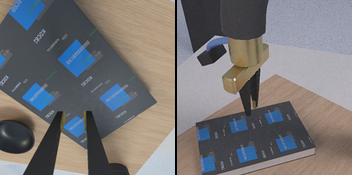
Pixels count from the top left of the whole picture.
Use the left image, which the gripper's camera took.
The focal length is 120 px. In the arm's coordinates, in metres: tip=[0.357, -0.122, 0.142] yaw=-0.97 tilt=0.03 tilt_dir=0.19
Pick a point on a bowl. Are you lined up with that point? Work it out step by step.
Bowl: pixel (11, 136)
Where the gripper would land: (76, 88)
Offset right in the image ≈ -0.150 m
Offset up in the image ≈ -0.125 m
Image right, in the arm's axes = (cos(yaw), sin(yaw)) = (cos(-0.97), sin(-0.97)) = (0.565, -0.825)
Image up, in the arm's axes = (-sin(yaw), cos(yaw)) = (0.825, 0.565)
Move = offset right · image right + offset up · image up = -0.150 · (0.565, -0.825) + (-0.125) · (0.825, 0.565) = (-0.188, 0.053) m
Target = tip + move = (0.357, -0.122) + (-0.188, 0.053) = (0.169, -0.069) m
Length of the move = √((-0.188)² + 0.053²) = 0.195 m
Lined up (within 0.02 m)? 0.195 ≥ 0.02, so no
